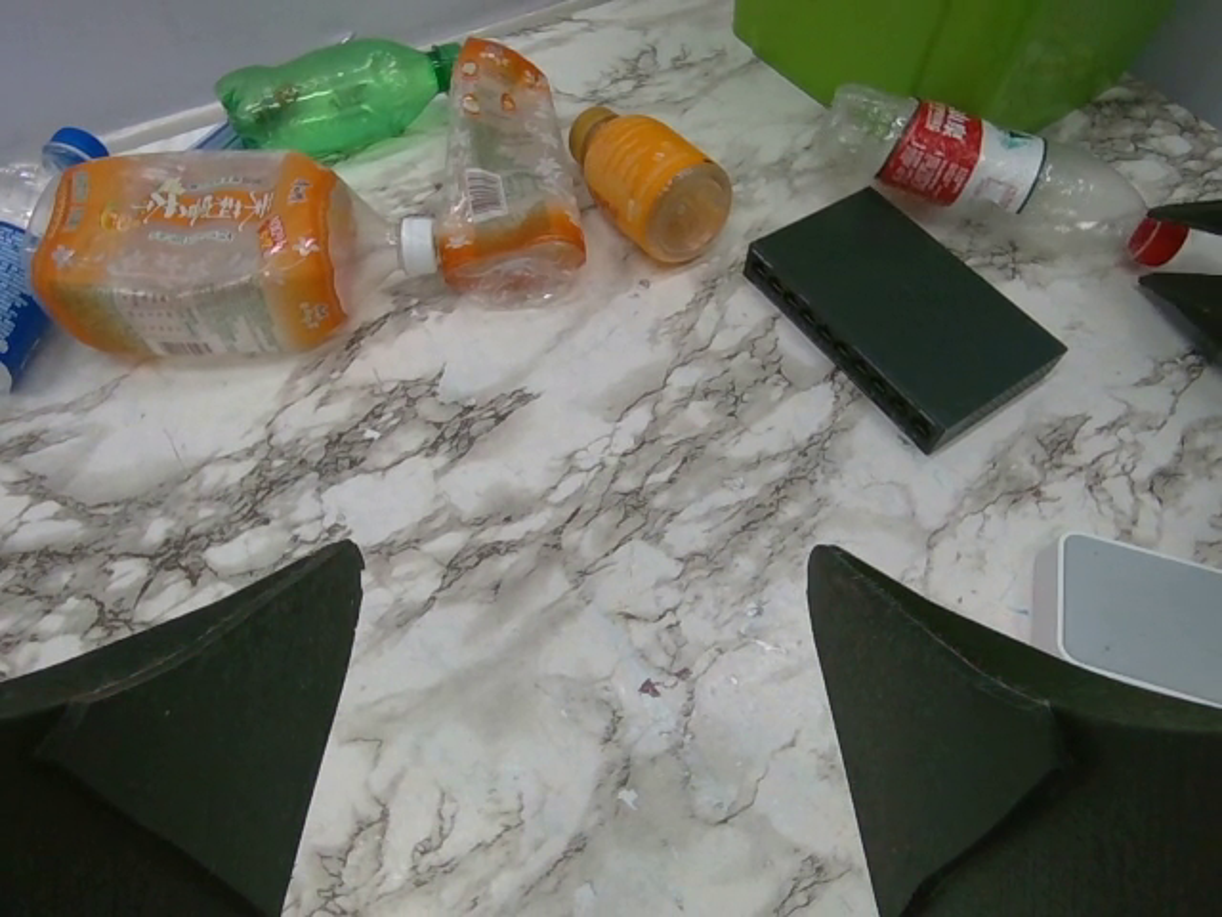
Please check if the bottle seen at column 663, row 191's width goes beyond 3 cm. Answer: Yes
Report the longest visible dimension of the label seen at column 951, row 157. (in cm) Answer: Roughly 8.2 cm
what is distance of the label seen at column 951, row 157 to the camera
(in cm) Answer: Roughly 43.8 cm
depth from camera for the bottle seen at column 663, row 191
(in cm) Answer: Roughly 41.6 cm
